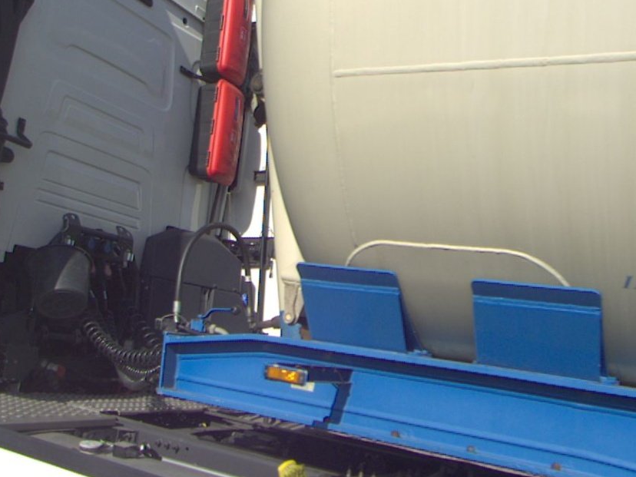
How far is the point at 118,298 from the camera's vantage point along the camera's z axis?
15.6ft

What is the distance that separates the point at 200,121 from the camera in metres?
4.82

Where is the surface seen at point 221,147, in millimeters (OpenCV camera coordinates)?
(-595, -528, 4722)

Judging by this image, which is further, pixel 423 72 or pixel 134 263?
pixel 134 263

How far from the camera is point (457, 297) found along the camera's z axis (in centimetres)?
222

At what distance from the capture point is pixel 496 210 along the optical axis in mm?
1993

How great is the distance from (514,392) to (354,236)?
0.65 m

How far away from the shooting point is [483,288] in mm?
2162

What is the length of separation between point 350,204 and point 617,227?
72 centimetres

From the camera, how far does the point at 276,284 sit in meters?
5.01

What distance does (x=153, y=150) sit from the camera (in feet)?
14.6

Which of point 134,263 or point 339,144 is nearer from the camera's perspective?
point 339,144

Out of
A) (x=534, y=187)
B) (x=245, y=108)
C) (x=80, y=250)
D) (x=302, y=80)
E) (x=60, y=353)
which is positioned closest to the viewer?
(x=534, y=187)

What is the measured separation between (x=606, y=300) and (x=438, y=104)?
65 centimetres

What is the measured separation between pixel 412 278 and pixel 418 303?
10 centimetres

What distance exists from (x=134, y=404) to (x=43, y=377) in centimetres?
46

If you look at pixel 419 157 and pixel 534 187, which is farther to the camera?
pixel 419 157

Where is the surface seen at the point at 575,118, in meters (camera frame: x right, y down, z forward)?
(0.60, -0.27, 1.84)

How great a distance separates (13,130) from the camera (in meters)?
3.47

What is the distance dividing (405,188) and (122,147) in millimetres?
2554

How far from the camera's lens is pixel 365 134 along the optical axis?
209cm

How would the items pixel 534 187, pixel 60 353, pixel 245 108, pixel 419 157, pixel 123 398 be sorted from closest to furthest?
pixel 534 187 < pixel 419 157 < pixel 123 398 < pixel 60 353 < pixel 245 108

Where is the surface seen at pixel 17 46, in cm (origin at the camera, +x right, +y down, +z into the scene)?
(-137, -83, 351)
